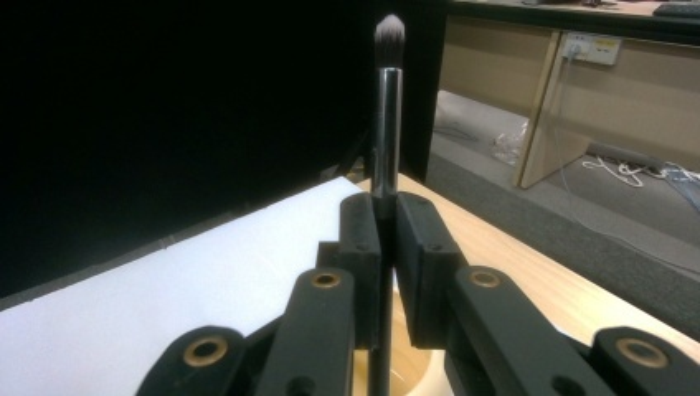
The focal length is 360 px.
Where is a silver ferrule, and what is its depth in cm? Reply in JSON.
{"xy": [390, 75], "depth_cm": 8.0}
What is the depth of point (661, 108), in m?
1.186
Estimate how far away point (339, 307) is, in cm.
6.1
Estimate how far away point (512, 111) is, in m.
1.611
